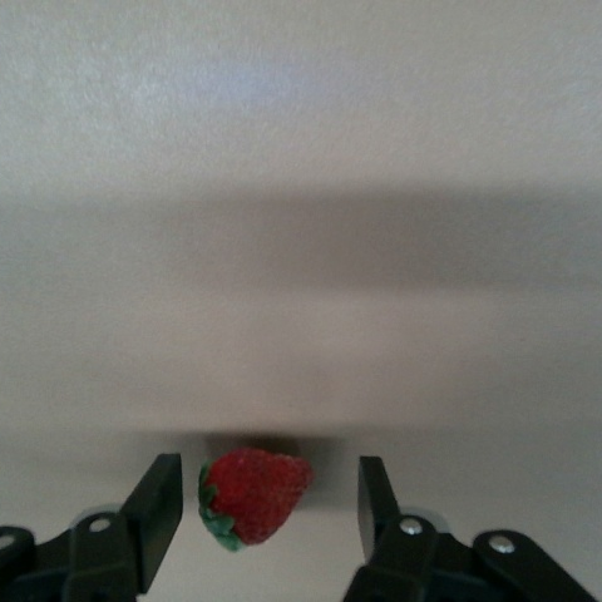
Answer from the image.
the red strawberry at pixel x=250, y=489 grip opening: 3.8 cm
the red strawberry at pixel x=250, y=489 camera range: 14.9 cm
